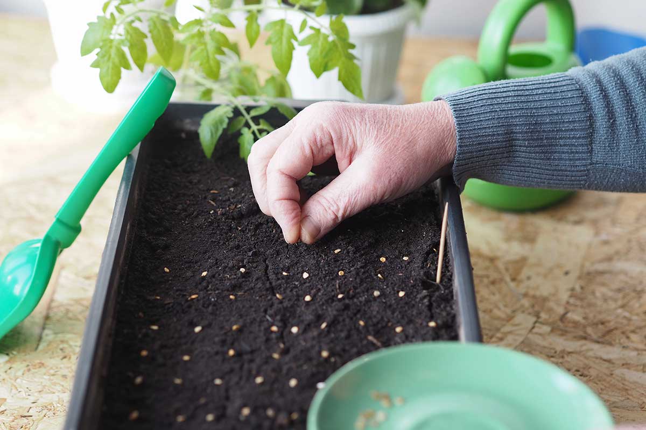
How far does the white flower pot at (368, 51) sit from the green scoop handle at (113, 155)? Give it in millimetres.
313 millimetres
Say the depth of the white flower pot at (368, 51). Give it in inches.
32 inches
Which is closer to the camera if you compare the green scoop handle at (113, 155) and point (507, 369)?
point (507, 369)
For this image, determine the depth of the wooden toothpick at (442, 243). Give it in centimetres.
52 centimetres
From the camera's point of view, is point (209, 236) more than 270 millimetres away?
yes
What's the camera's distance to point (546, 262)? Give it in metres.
0.69 metres
